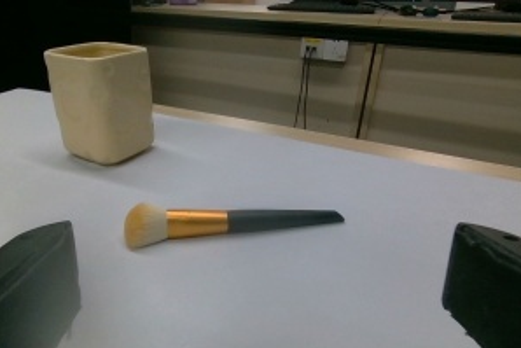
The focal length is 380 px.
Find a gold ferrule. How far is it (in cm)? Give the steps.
Location: (193, 222)
Edges: (168, 223), (228, 223)
Span in the image = 228 - 168 = 60 px
Real span ~ 4.5 cm
Depth = focal length * real span / span in the image = 380 * 4.5 / 60 = 28.5 cm
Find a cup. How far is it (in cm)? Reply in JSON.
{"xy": [97, 70], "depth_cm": 34.5}
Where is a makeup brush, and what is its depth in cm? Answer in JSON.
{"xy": [154, 224], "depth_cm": 27.6}
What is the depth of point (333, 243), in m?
0.287
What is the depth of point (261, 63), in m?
1.513
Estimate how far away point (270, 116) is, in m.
1.601
